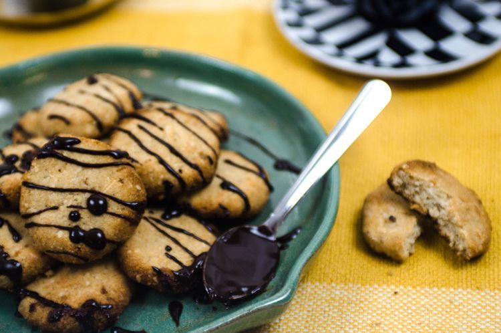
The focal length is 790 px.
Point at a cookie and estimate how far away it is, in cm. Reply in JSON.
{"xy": [81, 198], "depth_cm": 31.0}
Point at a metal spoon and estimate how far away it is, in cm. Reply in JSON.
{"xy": [259, 242], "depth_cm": 33.2}
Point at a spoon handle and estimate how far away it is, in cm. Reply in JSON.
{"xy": [334, 145], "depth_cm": 34.2}
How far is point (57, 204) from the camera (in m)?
0.310
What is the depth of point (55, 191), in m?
0.311
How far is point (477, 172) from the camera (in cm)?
37.3
